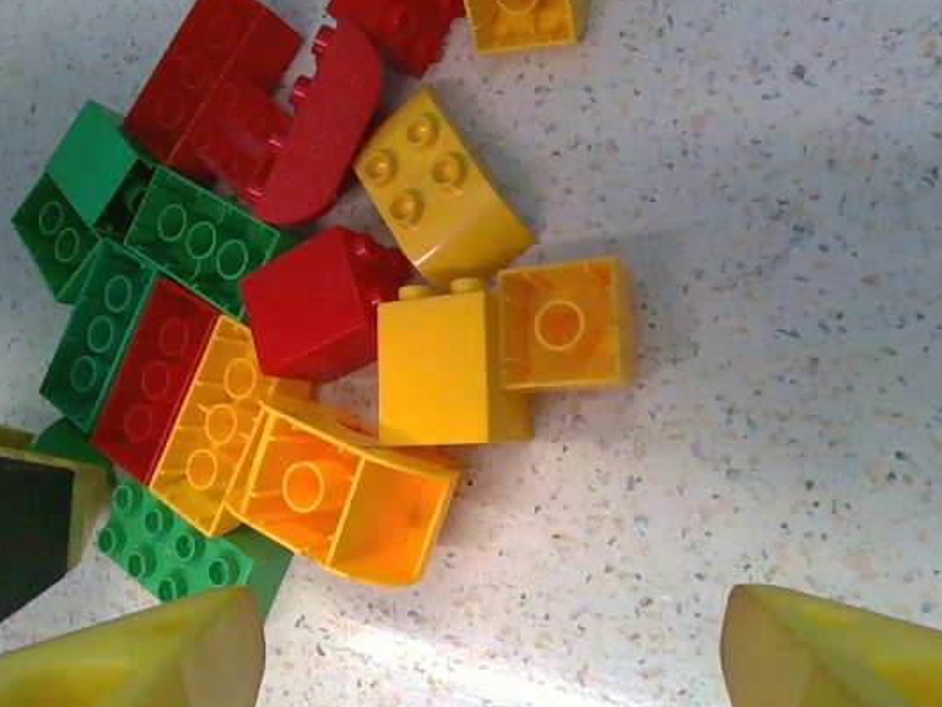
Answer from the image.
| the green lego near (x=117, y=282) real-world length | 0.061 m |
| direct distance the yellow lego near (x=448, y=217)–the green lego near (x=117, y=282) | 0.131 m |
